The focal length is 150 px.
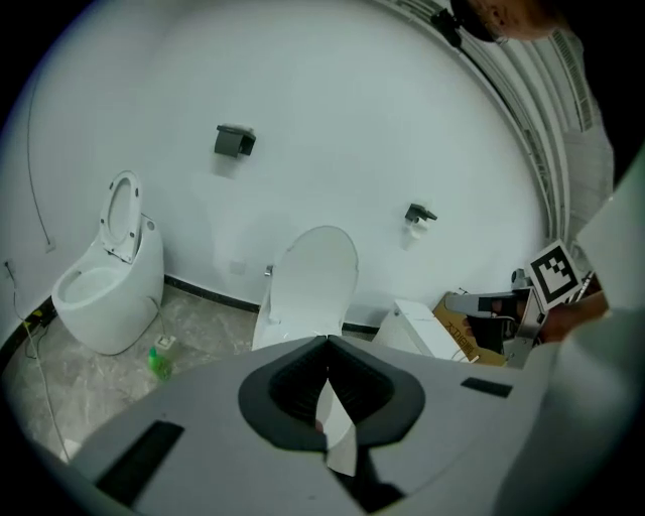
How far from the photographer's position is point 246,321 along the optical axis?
3.154 feet

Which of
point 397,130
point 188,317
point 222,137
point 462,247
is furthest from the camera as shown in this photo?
point 462,247

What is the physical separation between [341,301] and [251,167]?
803 millimetres

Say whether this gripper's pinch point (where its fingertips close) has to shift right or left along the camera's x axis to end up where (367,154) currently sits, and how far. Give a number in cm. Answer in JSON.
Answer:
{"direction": "right", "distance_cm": 22.6}

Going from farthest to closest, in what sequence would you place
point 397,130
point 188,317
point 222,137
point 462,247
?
point 462,247
point 188,317
point 397,130
point 222,137

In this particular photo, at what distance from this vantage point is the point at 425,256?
101.0 cm

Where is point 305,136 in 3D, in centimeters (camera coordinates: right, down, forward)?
(-8.9, -61.9, 64.1)

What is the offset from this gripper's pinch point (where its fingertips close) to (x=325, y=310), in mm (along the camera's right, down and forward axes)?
(-1, 175, 544)

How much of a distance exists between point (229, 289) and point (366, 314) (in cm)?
106.6

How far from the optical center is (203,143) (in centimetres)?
57.2

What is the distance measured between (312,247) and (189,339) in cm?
90.9

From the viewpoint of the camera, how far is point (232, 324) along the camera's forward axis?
0.897m

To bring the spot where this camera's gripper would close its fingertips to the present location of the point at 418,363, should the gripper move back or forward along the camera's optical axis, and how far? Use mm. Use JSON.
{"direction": "back", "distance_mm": 48}

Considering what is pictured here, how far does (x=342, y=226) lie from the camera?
0.861 meters

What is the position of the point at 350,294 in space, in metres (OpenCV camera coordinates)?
(0.118, 0.156, 0.658)

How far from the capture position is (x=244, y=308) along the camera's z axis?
103.3cm

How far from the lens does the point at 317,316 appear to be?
65.3 cm

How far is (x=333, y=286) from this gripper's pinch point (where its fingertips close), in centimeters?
53.0

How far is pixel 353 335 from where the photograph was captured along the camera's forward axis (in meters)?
1.202

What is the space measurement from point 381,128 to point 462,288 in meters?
1.610

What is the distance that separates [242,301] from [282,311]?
0.590 metres

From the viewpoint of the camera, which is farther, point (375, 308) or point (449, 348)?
point (375, 308)

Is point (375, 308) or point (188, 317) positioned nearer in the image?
point (188, 317)

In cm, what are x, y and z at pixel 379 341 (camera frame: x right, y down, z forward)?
(40.3, 59.0, 98.6)

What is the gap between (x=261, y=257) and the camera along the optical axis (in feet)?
2.915

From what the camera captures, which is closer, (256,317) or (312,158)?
(312,158)

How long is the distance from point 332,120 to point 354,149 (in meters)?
0.191
